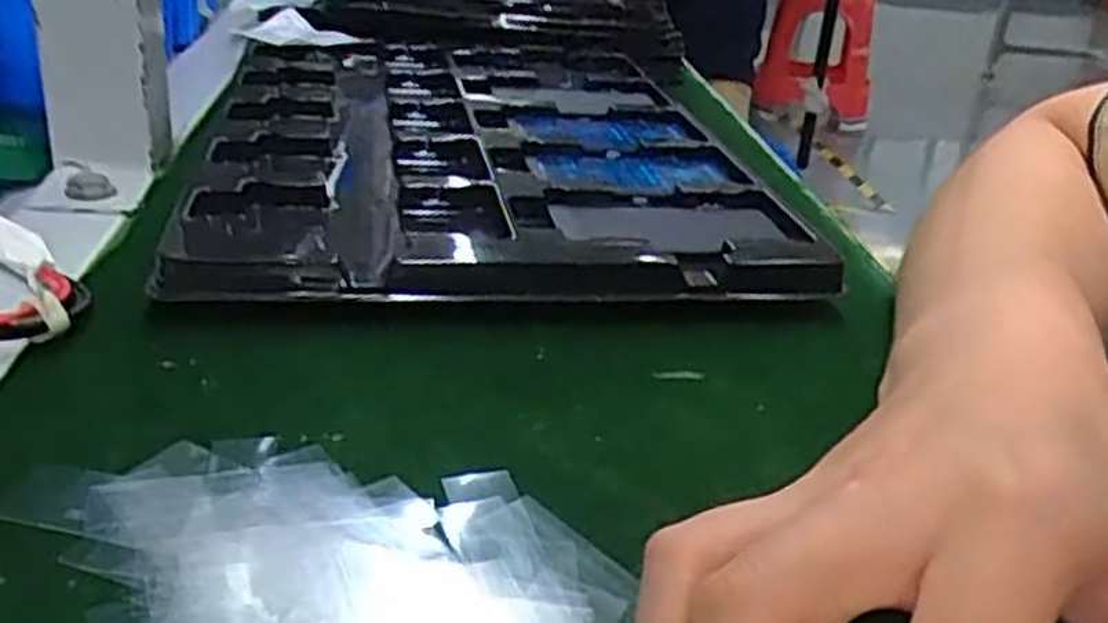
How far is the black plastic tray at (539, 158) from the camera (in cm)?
45.9
